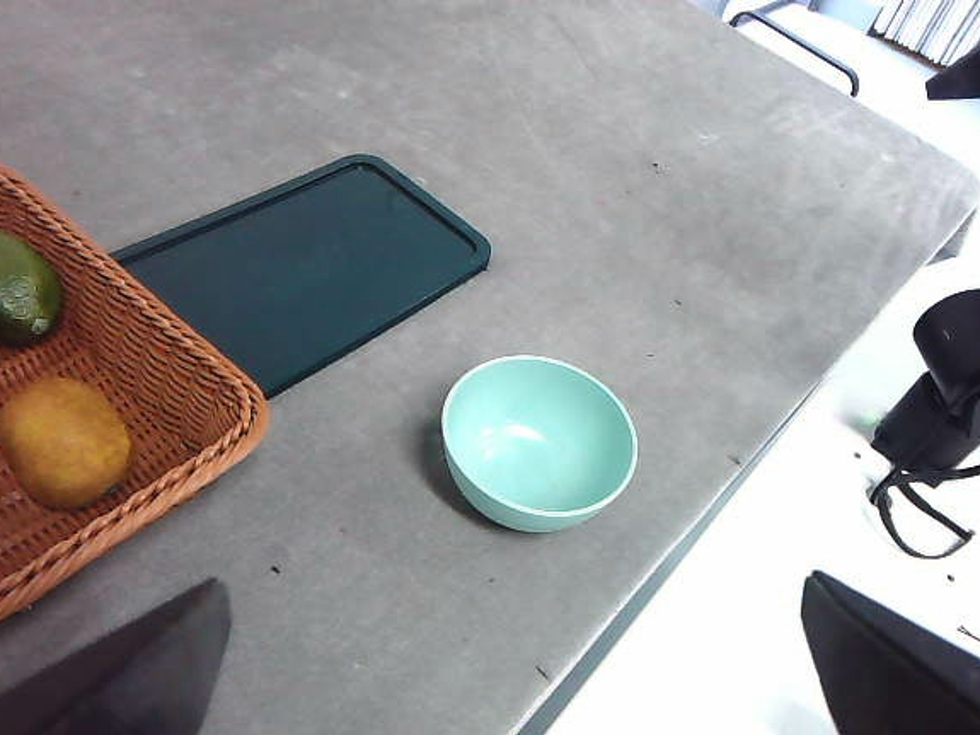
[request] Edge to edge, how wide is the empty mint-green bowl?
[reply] 11.8 cm
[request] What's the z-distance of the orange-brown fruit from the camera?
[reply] 39.3 cm
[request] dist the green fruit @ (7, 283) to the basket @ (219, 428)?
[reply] 14.7 cm
